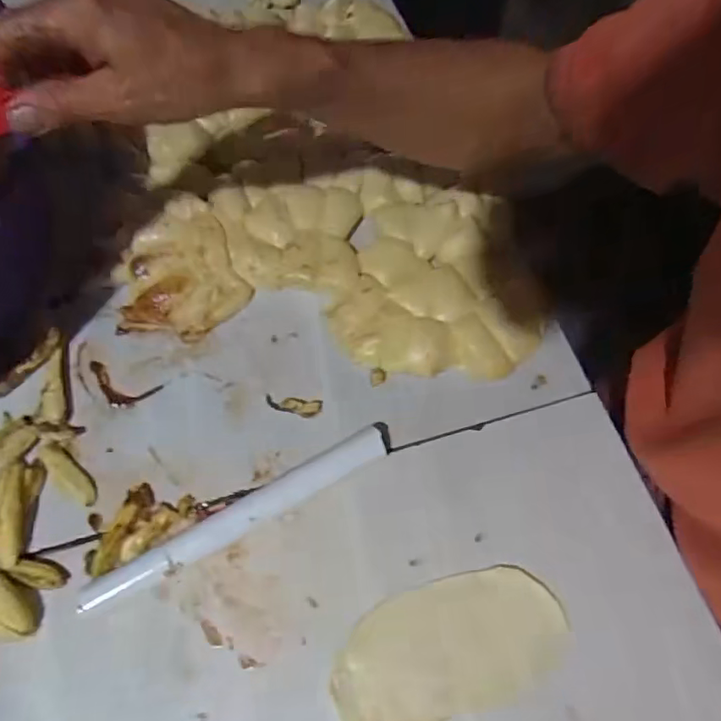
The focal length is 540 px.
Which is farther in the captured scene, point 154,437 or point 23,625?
point 154,437

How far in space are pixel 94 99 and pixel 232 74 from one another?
0.073m

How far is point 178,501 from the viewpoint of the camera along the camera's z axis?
1.322 feet

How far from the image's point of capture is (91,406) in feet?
1.423

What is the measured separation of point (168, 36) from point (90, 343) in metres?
0.272

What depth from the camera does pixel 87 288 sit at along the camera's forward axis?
478 millimetres

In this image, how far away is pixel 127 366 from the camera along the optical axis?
0.450 meters

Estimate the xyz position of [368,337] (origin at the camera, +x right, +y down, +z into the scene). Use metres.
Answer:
(0.006, -0.019, 0.448)

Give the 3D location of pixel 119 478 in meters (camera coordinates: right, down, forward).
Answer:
(-0.184, 0.090, 0.410)

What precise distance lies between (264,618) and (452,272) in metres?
0.316

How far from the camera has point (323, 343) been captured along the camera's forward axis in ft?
1.511

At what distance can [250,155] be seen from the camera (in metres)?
0.515

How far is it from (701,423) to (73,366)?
1.531 ft

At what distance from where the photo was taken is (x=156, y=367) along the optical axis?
45.0 cm

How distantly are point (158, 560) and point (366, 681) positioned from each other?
163 millimetres

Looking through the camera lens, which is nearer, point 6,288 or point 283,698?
point 283,698

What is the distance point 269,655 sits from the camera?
36.3 cm

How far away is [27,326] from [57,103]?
0.247 meters

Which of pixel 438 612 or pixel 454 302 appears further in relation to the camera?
pixel 454 302

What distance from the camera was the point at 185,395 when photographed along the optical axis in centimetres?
44.5

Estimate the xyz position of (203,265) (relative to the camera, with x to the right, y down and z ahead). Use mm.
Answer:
(-135, -82, 467)

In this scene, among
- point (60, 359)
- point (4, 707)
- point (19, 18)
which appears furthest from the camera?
point (60, 359)

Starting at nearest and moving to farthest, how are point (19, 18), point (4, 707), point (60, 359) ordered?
1. point (19, 18)
2. point (4, 707)
3. point (60, 359)
